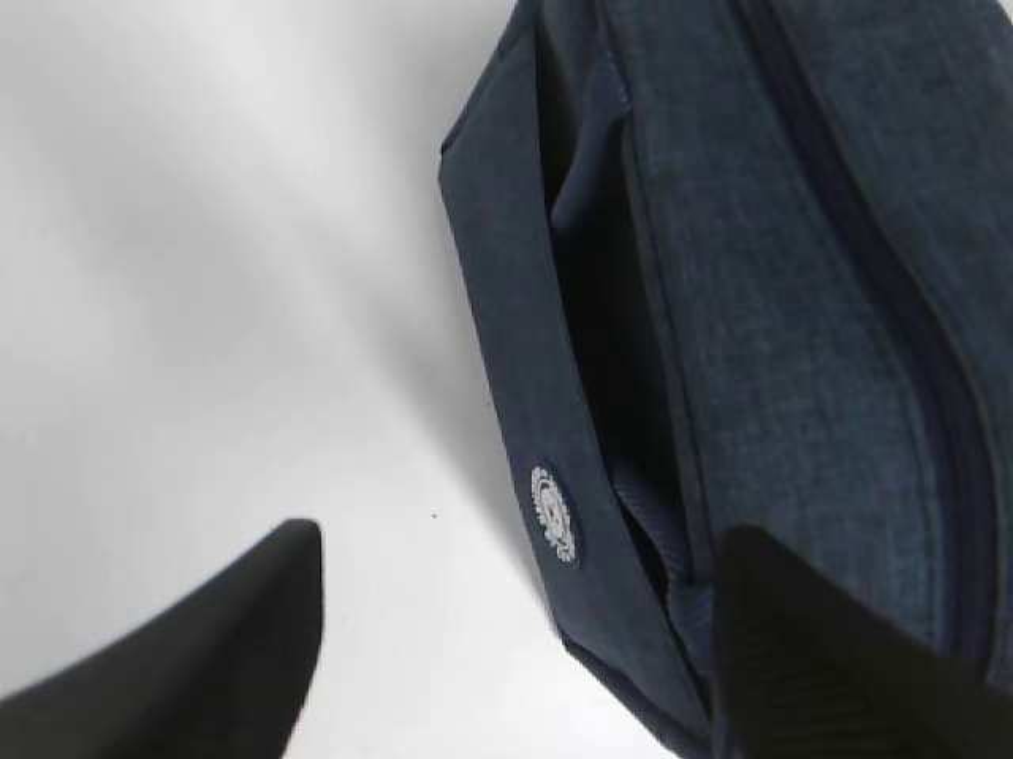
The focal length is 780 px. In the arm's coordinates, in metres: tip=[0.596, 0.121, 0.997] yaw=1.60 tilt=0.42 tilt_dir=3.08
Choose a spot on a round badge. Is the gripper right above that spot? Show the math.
Round badge: at (556, 514)
Spot straight below the gripper: (494, 463)
Error right in the picture ≈ 0.015 m
Error up in the picture ≈ -0.005 m
Picture right, in the arm's axes = (cos(yaw), sin(yaw)) = (cos(1.60), sin(1.60)) = (-0.029, 1.000)
Picture up, in the arm's axes = (-sin(yaw), cos(yaw)) = (-1.000, -0.029)
Move = error right · picture right + error up · picture up = 0.015 · (-0.029, 1.000) + (-0.005) · (-1.000, -0.029) = (0.005, 0.015) m
Goal = tip + move = (0.596, 0.121) + (0.005, 0.015) = (0.601, 0.136) m
Distance to move = √(0.005² + 0.015²) = 0.016 m
Lined up (within 0.02 m)? 0.016 < 0.02, so yes
